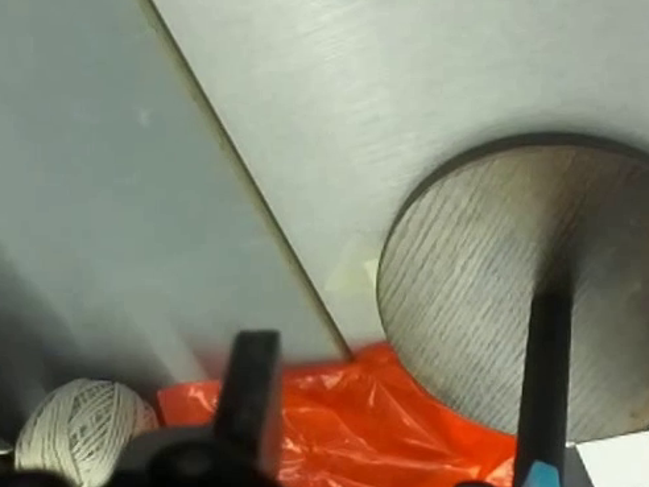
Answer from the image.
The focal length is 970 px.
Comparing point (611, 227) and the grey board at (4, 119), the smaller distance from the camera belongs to point (611, 227).
